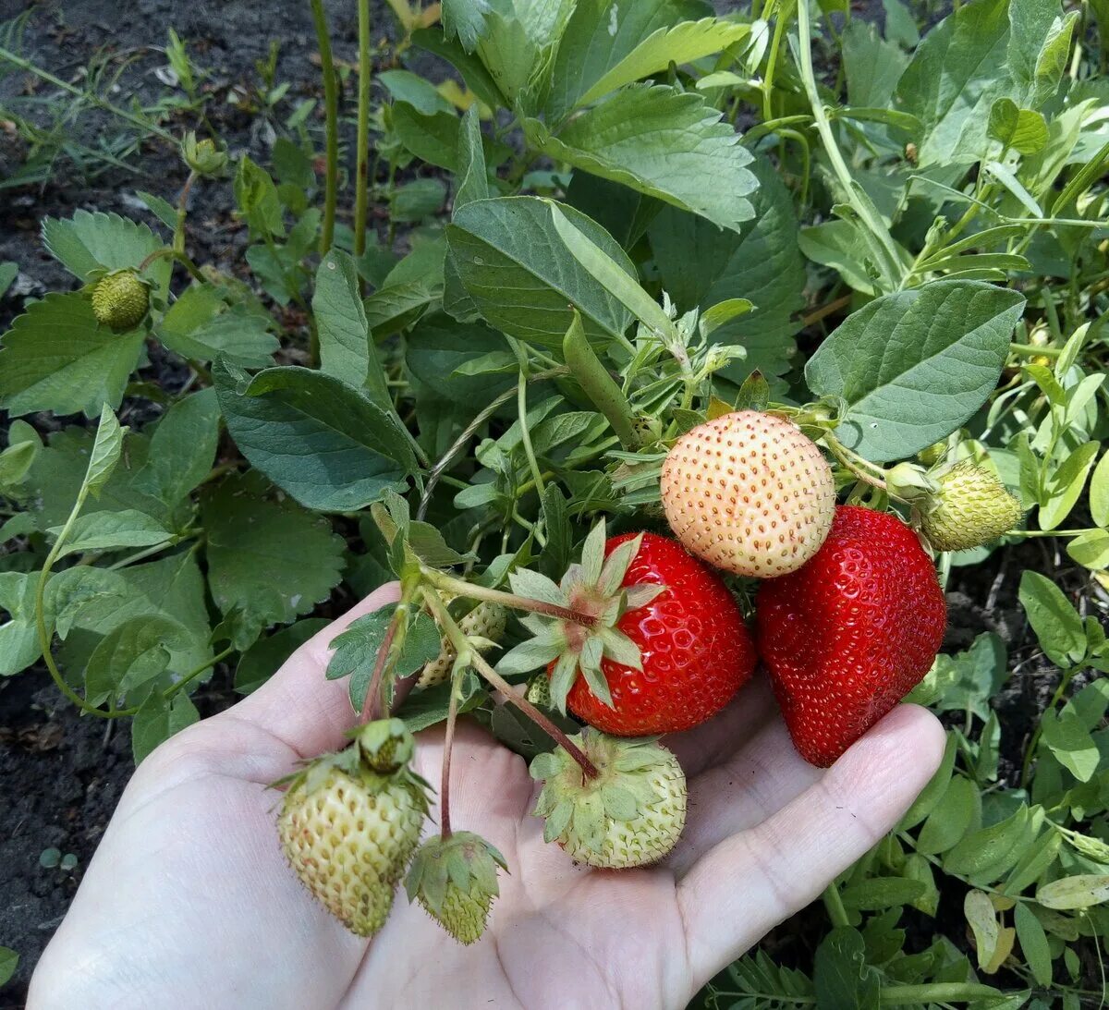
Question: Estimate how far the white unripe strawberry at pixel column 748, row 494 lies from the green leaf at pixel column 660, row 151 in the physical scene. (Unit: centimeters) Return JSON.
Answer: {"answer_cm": 8.5}

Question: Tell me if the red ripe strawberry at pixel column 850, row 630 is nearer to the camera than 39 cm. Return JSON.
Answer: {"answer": true}

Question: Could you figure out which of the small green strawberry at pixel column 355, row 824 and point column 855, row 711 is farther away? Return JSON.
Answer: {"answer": "point column 855, row 711"}

